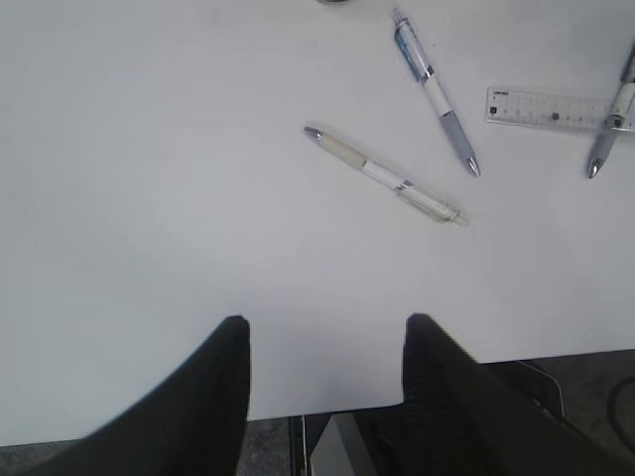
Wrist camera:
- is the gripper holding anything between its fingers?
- no, it's empty
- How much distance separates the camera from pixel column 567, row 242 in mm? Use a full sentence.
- Judging by eye, pixel column 567, row 242 is 391 mm from the camera.
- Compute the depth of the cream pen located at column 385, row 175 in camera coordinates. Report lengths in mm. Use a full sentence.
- The distance between the camera and the cream pen located at column 385, row 175 comes out to 374 mm.
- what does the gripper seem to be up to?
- it looks like it's getting ready to pick up stationery from the table.
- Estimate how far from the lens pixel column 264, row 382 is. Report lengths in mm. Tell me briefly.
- Pixel column 264, row 382 sits 360 mm from the camera.
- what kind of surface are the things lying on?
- a plain white tabletop
